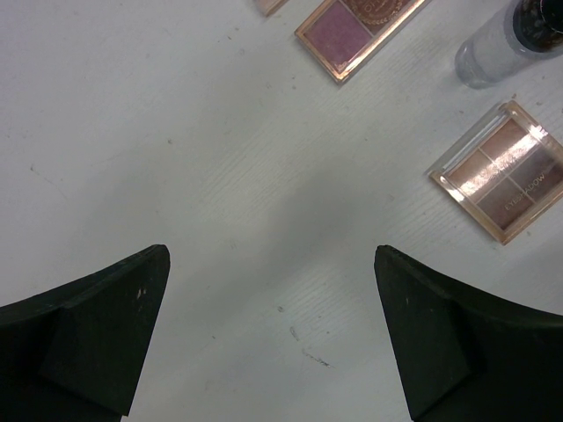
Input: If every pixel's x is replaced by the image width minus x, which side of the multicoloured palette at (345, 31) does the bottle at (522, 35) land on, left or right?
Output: left
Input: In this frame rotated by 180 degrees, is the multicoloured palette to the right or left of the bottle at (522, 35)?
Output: right
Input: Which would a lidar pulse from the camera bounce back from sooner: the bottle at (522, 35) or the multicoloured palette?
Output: the bottle
